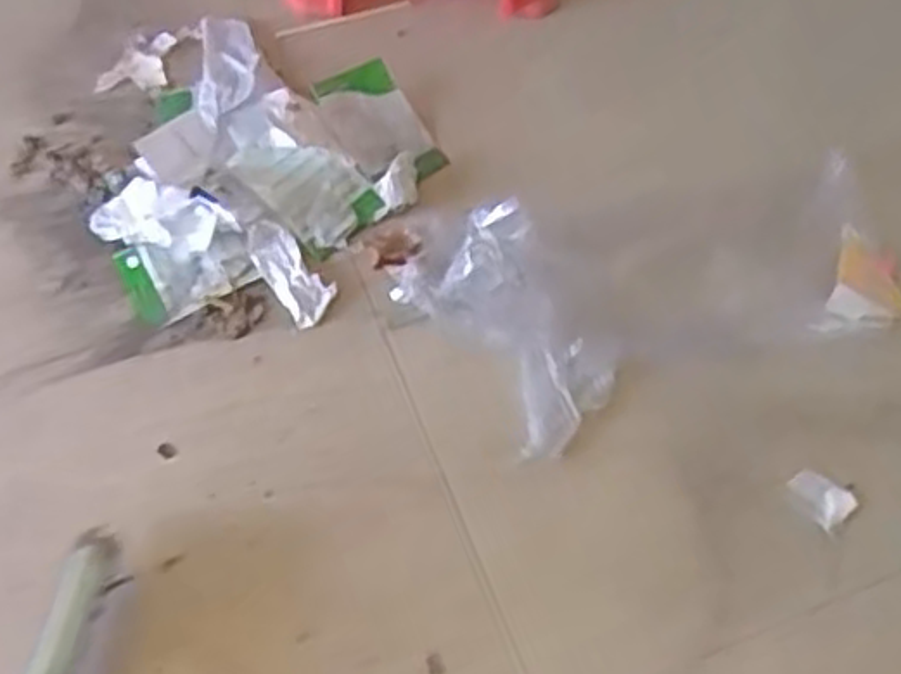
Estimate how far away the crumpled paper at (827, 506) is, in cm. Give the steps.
Opposite edges: (795, 474), (845, 524)
Actual span: about 7.8 cm
Span in pixels = sqrt((845 - 795)^2 + (524 - 474)^2) = 71 px
Focal length: about 1070 px
Depth = focal length * actual span / span in pixels = 1070 * 7.8 / 71 = 117.5 cm
